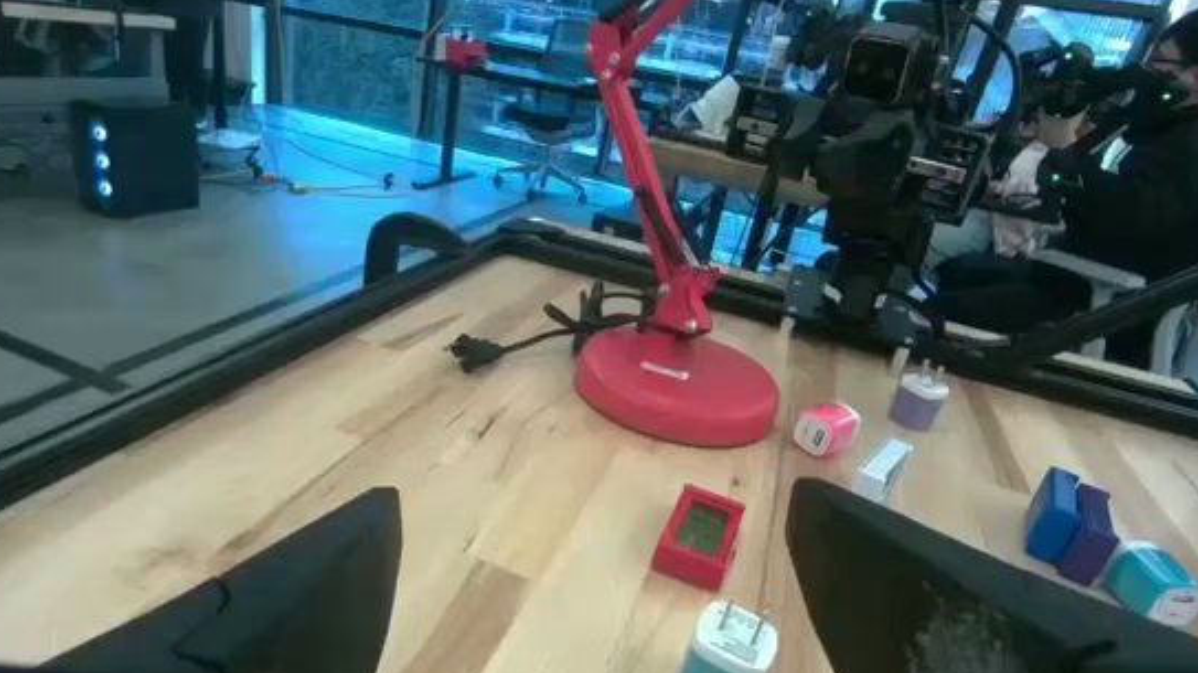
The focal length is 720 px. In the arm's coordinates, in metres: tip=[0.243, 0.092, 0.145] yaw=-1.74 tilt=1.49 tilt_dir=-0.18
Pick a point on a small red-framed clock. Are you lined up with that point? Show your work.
Small red-framed clock: at (693, 554)
Spot straight below the gripper: below the image
Gap right in the image ≈ 0.087 m
Gap up in the image ≈ 0.187 m
Image right, in the arm's axes = (cos(yaw), sin(yaw)) = (cos(-1.74), sin(-1.74)) = (-0.168, -0.986)
Image up, in the arm's axes = (-sin(yaw), cos(yaw)) = (0.986, -0.168)
Move = gap right × image right + gap up × image up = 0.087 × (-0.168, -0.986) + 0.187 × (0.986, -0.168) = (0.170, -0.117) m
Goal = tip + move = (0.243, 0.092) + (0.170, -0.117) = (0.413, -0.025) m
Distance to move = √(0.170² + (-0.117)²) = 0.206 m
Lined up (within 0.02 m)? 0.206 ≥ 0.02, so no
